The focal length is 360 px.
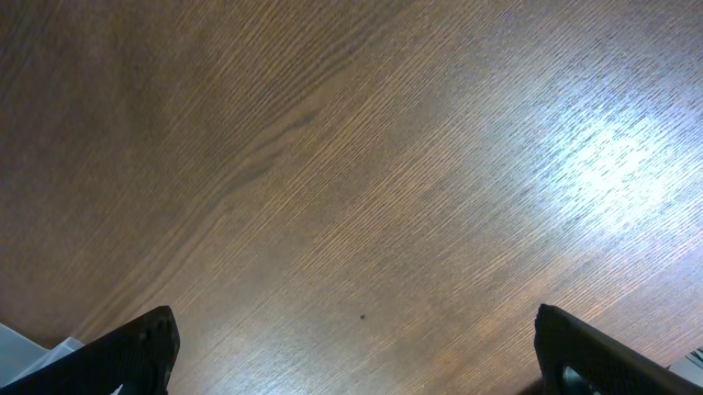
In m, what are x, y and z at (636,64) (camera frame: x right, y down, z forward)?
(0.190, -0.087, 0.233)

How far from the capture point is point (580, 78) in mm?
237

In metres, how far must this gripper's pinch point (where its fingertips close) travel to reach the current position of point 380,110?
0.18

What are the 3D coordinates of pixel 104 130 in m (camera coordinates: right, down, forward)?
(-0.179, -0.049, 0.260)

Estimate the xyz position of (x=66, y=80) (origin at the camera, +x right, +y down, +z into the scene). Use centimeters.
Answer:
(-19.9, -8.2, 24.9)

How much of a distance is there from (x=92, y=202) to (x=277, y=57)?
18.8 cm

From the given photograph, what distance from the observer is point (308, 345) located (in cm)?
32.0

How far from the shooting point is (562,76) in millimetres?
237

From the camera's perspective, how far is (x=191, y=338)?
32.2 centimetres

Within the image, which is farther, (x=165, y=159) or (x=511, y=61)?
(x=165, y=159)

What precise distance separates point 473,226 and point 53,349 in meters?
0.39

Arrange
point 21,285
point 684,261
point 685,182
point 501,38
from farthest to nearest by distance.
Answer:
point 21,285
point 684,261
point 685,182
point 501,38

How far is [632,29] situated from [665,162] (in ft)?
0.33

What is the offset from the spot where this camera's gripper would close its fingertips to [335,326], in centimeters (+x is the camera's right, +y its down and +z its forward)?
(-1.1, 7.9, 21.7)

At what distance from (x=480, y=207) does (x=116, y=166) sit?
0.913ft

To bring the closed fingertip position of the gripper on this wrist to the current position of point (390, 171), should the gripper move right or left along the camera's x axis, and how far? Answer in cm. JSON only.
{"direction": "right", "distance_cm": 3.1}

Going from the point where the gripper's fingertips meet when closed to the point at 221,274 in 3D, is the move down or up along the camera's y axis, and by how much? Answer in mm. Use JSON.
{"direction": "down", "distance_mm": 31}

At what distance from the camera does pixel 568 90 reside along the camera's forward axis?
240 mm

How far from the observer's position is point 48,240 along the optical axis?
0.962 feet

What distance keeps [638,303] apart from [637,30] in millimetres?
215

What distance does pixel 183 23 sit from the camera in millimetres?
234

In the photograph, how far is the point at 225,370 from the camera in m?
0.33

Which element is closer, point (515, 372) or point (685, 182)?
point (685, 182)

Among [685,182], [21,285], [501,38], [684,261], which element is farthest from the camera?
[21,285]

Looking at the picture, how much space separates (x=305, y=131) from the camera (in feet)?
0.84

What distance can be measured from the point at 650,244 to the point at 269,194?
0.30 meters

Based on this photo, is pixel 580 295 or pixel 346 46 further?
pixel 580 295
